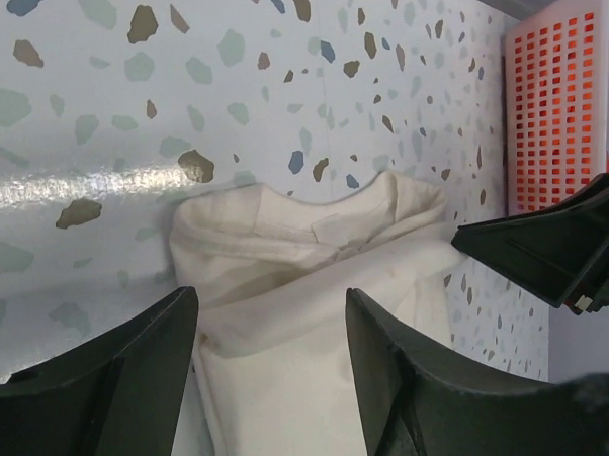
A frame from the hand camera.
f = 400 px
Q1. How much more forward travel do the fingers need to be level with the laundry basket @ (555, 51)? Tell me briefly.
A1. About 32.0 cm, forward only.

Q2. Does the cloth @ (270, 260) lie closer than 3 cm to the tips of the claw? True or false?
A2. False

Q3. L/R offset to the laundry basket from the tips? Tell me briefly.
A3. 28.0 cm to the right, more or less.

